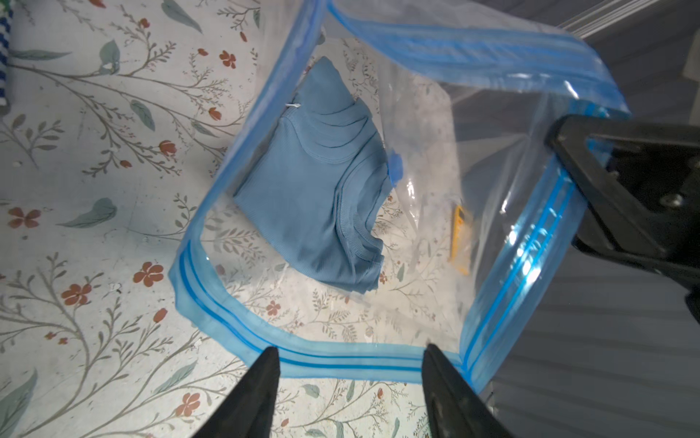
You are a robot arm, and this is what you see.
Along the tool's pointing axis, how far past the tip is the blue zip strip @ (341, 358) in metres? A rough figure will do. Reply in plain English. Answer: 0.13 metres along the approach axis.
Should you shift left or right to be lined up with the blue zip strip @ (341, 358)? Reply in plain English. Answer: For the blue zip strip @ (341, 358), it's left.
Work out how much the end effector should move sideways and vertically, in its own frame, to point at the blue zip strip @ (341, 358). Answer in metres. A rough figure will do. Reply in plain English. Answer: The gripper should go 0.01 metres to the left and 0.18 metres down.
